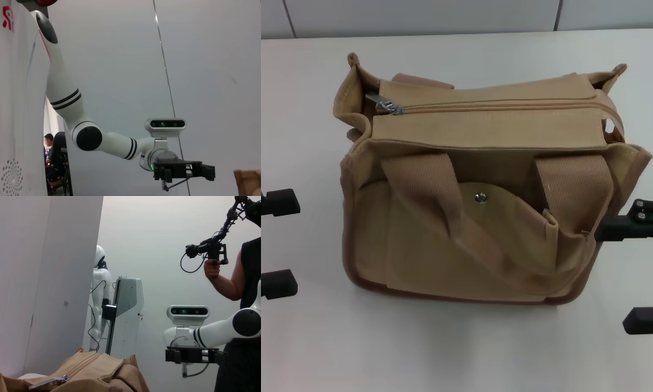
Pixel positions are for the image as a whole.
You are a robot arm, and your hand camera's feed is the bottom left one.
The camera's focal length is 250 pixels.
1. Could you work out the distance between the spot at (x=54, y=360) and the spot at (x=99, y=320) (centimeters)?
Approximately 114 cm.
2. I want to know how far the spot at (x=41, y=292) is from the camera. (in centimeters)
Depth: 96 cm.
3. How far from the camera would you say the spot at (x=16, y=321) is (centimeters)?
Maybe 85 cm.
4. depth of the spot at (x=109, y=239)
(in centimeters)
The camera is 289 cm from the spot at (x=109, y=239).
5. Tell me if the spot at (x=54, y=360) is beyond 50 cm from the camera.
Yes
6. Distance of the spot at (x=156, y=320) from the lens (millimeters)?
It's roughly 2839 mm from the lens.
